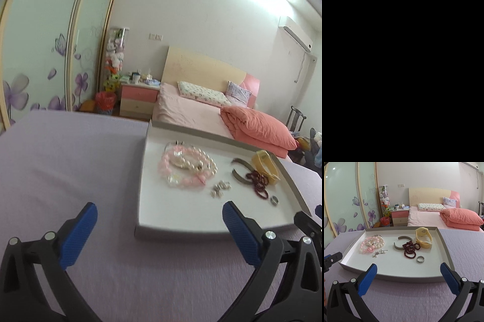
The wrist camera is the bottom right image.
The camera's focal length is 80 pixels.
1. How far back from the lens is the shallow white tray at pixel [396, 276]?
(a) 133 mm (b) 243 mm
a
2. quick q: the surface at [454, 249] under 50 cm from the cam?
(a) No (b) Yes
b
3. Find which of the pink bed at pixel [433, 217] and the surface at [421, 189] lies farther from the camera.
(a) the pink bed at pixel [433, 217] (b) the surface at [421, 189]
b
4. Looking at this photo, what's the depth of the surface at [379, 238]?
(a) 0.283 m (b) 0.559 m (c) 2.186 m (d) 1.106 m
a
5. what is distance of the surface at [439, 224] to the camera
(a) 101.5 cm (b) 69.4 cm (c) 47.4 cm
a
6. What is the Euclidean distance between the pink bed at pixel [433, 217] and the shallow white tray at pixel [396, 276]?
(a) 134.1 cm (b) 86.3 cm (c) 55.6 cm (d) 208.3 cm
a
